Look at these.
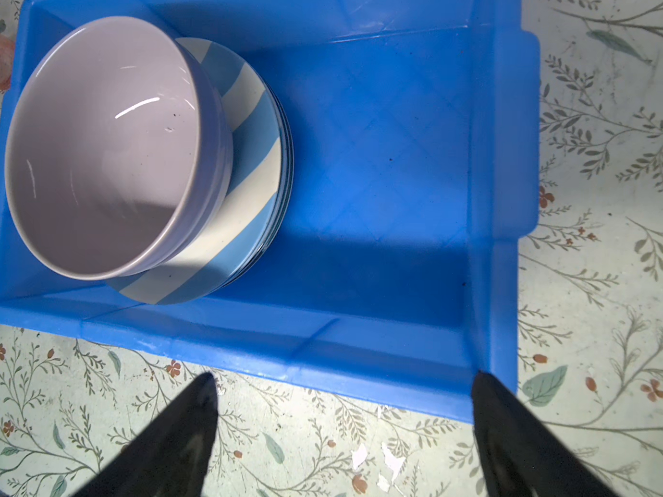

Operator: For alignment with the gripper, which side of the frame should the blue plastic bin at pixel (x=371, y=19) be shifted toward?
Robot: left
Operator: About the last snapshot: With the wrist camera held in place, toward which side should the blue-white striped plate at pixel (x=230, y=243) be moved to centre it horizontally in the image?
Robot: right
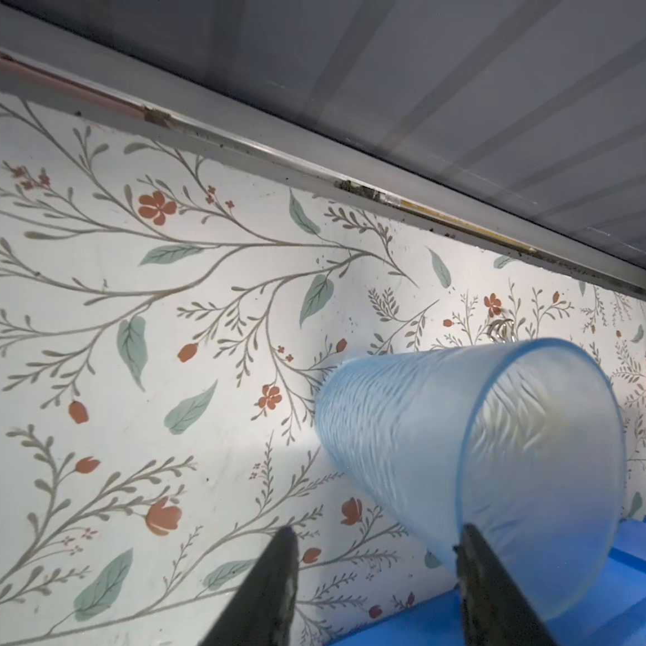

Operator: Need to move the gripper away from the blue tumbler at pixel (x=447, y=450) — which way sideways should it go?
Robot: left
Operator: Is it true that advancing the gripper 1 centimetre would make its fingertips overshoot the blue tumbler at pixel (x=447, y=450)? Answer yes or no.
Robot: no
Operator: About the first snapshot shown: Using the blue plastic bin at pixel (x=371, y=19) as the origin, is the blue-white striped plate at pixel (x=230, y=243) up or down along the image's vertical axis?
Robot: down
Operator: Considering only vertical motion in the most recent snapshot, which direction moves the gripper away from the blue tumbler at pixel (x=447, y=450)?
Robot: down
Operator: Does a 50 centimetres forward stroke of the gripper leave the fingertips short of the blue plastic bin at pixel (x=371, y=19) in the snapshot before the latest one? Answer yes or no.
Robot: no
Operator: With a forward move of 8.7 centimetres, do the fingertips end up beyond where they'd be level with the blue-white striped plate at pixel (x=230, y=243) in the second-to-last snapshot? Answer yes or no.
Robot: no
